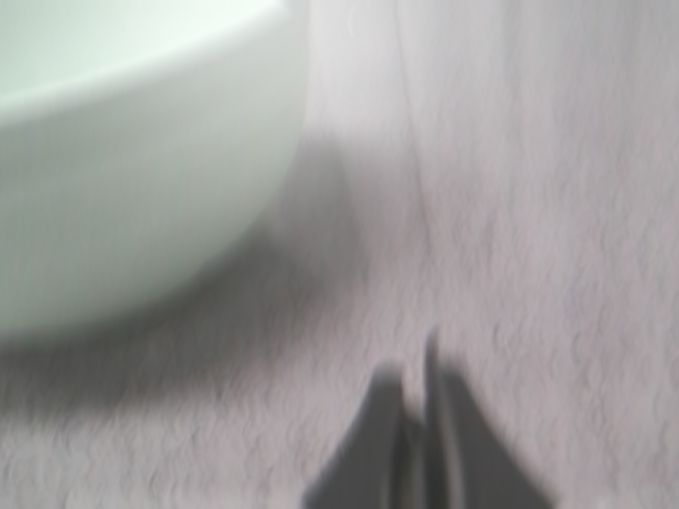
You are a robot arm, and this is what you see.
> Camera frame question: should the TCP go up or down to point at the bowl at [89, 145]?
Up
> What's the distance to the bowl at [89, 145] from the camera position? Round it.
18 cm
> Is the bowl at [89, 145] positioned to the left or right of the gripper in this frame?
Left
